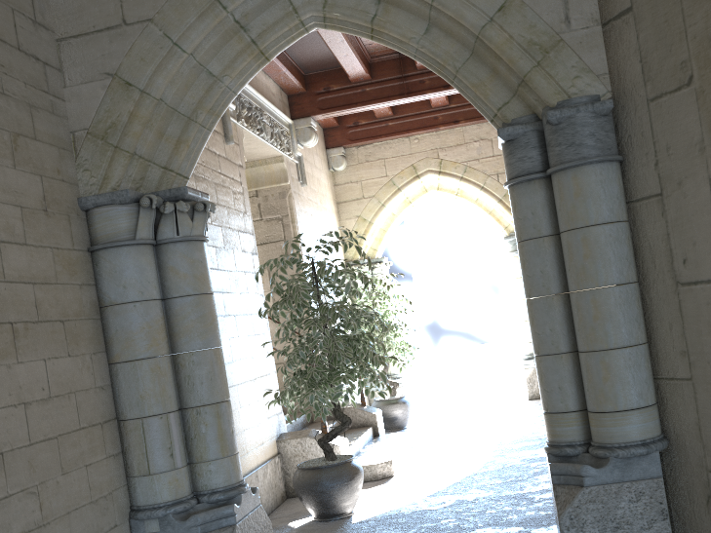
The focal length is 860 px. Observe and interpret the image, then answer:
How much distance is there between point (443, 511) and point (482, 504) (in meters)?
0.21

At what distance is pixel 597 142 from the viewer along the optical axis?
320 cm

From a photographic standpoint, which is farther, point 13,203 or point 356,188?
point 356,188

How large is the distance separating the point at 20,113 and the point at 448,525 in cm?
267

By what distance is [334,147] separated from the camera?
9.21 meters

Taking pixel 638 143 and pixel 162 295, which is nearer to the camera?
pixel 638 143

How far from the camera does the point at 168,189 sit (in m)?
3.64

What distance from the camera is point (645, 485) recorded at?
3110mm

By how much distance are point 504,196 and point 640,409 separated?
604 cm

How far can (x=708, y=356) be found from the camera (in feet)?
9.73

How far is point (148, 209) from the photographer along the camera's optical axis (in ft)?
11.8

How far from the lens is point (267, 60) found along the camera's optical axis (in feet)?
12.1

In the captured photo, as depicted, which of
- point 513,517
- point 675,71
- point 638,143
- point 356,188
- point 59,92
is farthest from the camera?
point 356,188

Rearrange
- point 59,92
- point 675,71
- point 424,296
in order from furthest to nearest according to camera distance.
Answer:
point 424,296
point 59,92
point 675,71

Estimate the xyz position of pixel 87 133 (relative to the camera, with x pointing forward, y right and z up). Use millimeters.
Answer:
(3574, -1080, 532)

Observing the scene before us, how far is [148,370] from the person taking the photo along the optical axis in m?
3.48

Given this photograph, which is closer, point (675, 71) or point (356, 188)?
point (675, 71)

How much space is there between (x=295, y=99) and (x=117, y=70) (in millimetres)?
4278

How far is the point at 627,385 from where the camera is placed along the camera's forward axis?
10.3 ft

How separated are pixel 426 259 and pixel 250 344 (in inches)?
228

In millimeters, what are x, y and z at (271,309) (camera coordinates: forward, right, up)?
(5095, -492, -254)

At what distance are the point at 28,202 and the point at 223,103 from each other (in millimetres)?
941

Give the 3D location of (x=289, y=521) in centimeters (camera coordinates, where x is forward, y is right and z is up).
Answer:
(489, -38, -147)
